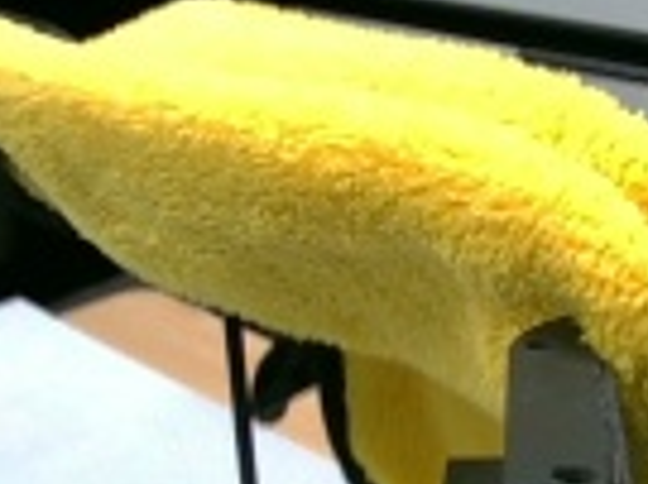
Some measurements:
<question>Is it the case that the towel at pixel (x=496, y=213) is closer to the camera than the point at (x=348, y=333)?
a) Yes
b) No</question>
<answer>a</answer>
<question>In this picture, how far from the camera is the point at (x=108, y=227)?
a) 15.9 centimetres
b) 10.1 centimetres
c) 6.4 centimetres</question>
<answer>a</answer>
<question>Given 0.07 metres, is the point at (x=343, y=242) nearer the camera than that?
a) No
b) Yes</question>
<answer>a</answer>
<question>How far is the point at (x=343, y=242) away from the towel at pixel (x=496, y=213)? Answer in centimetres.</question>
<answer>2.8 centimetres</answer>
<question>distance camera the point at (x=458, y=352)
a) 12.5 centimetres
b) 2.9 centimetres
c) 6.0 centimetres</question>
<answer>a</answer>
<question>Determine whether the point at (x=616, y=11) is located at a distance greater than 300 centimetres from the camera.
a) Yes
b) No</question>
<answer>b</answer>
